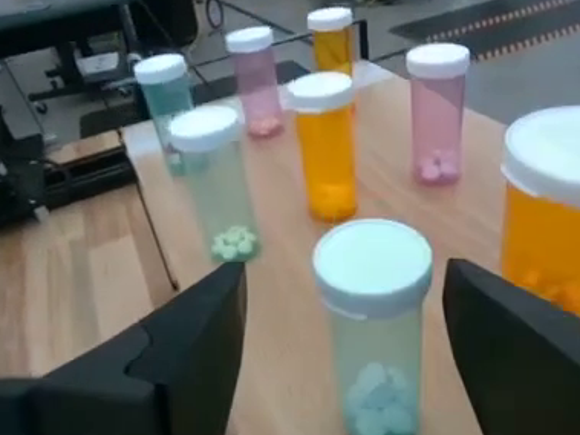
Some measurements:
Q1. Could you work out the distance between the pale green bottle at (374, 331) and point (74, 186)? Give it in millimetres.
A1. I get 542mm.

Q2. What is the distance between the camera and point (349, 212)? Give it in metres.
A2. Depth: 0.227m.

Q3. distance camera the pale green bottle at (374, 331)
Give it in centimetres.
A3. Looks like 10.5cm.

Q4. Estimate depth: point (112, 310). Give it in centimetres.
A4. I'd estimate 42.0cm.

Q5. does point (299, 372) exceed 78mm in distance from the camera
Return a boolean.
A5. True

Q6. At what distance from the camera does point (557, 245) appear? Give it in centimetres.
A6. Its depth is about 13.1cm.

